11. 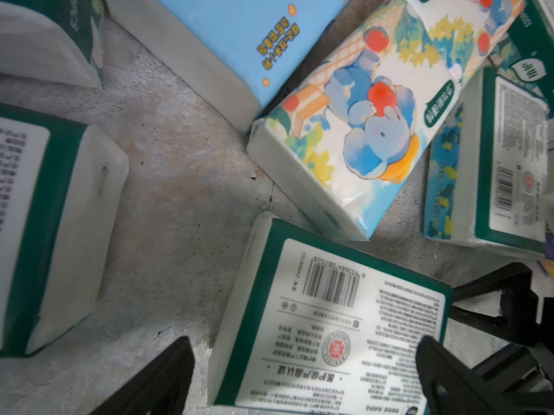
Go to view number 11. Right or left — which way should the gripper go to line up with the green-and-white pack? left
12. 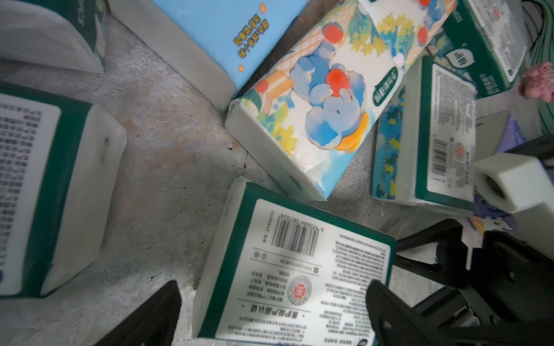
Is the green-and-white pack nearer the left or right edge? left
